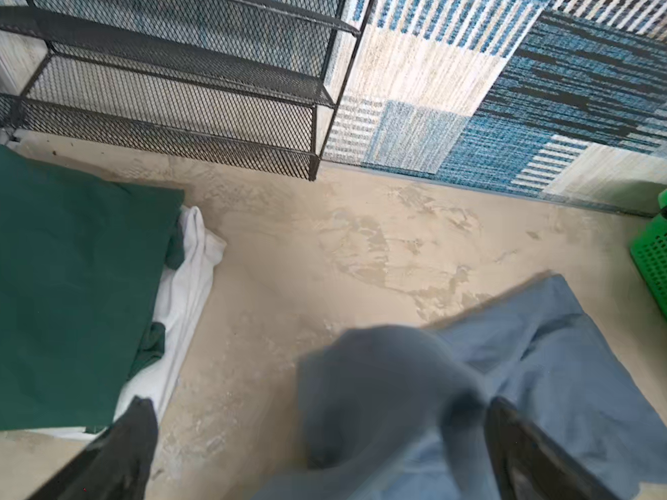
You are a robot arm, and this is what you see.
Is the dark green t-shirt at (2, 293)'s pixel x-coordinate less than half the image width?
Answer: yes
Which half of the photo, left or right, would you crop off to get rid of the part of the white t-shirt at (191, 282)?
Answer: left
